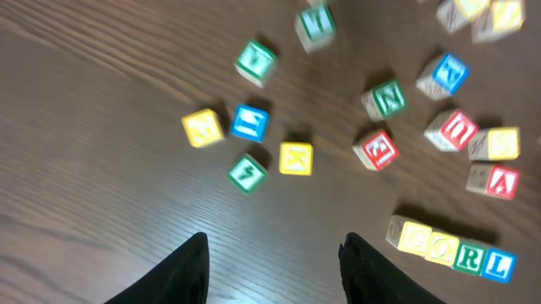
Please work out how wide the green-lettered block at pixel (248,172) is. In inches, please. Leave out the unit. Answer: 1.2
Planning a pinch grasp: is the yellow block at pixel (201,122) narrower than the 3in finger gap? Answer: Yes.
